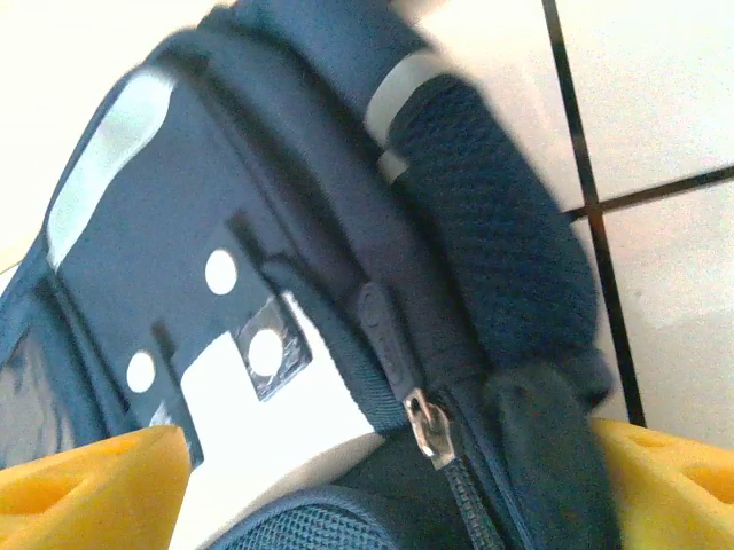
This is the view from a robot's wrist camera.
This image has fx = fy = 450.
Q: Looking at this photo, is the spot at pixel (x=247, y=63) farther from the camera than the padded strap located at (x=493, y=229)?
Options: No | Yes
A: Yes
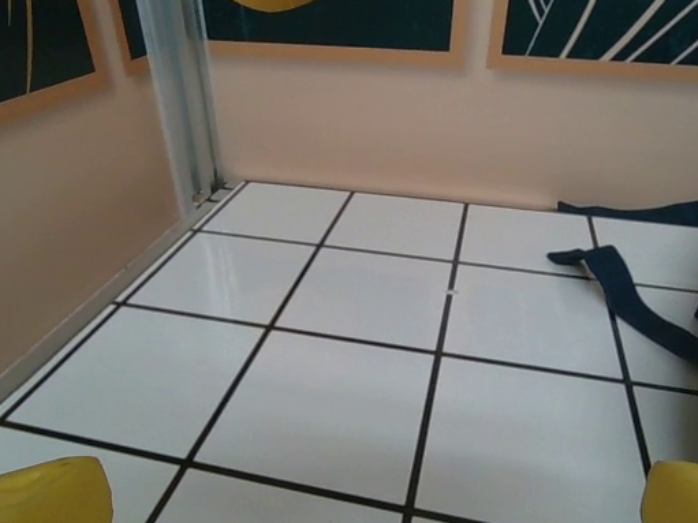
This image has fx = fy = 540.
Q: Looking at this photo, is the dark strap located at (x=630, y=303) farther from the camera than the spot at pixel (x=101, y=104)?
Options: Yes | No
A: No
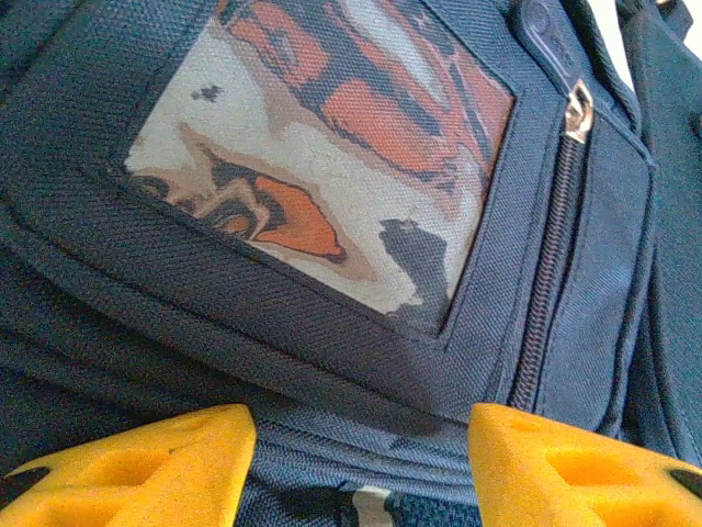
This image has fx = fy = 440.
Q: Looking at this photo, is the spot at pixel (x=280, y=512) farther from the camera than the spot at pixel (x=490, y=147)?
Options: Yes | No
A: No
